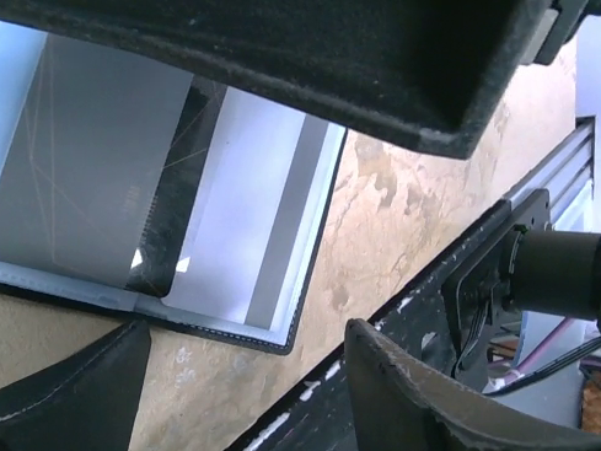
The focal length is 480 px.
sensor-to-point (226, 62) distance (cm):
6.8
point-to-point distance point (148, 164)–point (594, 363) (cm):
68.9
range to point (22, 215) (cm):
10.9
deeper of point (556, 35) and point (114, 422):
point (114, 422)
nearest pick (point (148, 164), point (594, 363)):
point (148, 164)
